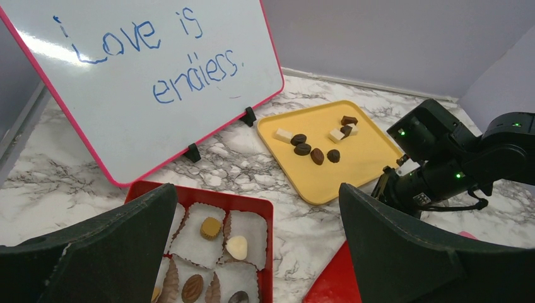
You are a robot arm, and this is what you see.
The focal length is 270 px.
Along the approach direction, how far is the red box at pixel (231, 202) past the fingertips (cm)?
Answer: around 12.8 cm
Give the horizontal offset in the image from the fingertips to the red box at pixel (231, 202). Answer in cm.
Answer: 5.0 cm to the left
